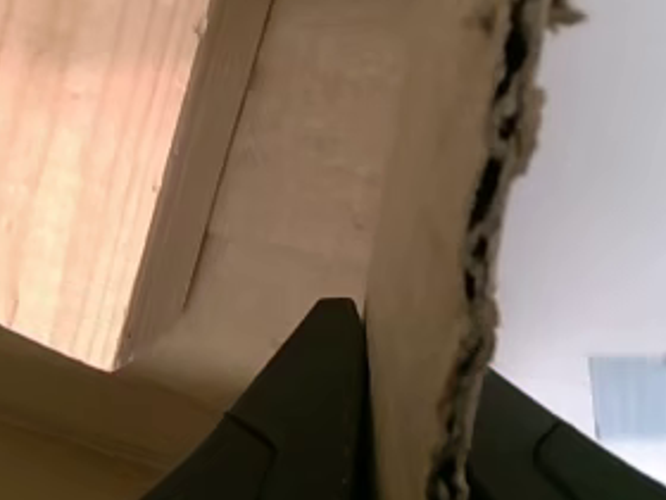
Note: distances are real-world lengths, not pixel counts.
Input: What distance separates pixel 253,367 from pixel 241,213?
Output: 43 mm.
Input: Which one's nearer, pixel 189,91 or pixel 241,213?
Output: Pixel 189,91.
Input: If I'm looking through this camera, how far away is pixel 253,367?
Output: 252 mm.
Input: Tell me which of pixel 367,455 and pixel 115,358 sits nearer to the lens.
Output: Pixel 367,455.
